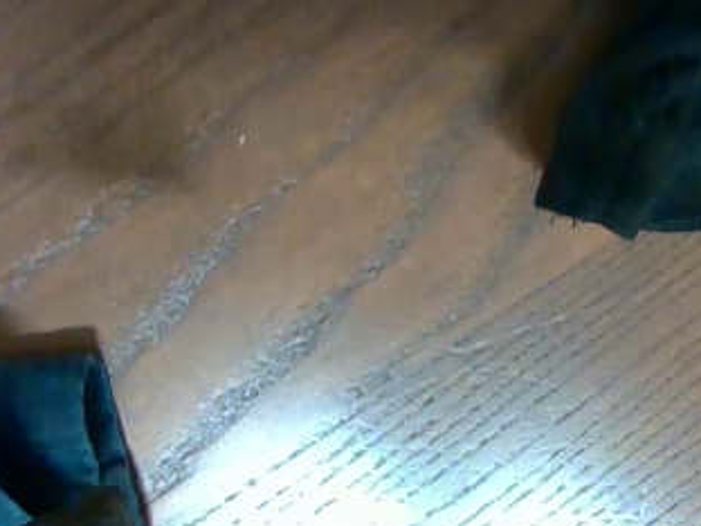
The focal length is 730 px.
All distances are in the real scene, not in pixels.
| spatial distance the spot at pixel 270,228 to the spot at pixel 380,284 | 2.7 centimetres |
| deeper object, the spot at pixel 594,84 vs the spot at pixel 425,470 | The spot at pixel 425,470 |
| the spot at pixel 270,228 depth | 16.2 centimetres |
| real distance the spot at pixel 594,84 to the spot at pixel 601,468 | 9.4 centimetres |
| depth to the spot at pixel 601,468 | 17.2 centimetres |
| the spot at pixel 412,23 depth value | 15.4 centimetres |
| the spot at pixel 558,387 z-depth | 16.8 centimetres |
| depth reading for the spot at pixel 380,284 | 16.4 centimetres |
